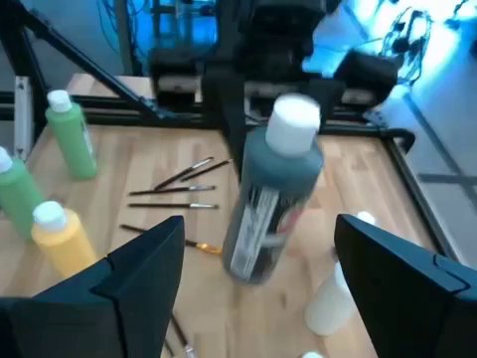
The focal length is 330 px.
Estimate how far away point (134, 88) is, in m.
0.773
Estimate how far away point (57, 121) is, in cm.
47.7
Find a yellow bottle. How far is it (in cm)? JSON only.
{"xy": [58, 233], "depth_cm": 34.7}
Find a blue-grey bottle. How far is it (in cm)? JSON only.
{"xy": [283, 159], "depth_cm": 17.8}
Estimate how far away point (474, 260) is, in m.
1.545
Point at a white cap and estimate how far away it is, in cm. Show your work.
Position in the image: (294, 119)
Opposite edges: (271, 118), (315, 132)
Size in pixels = √((315 − 271)² + (132 − 118)²) = 46 px
True size ≈ 2.5 cm
Depth = focal length × true size ÷ size in pixels = 330 × 2.5 ÷ 46 = 17.9 cm
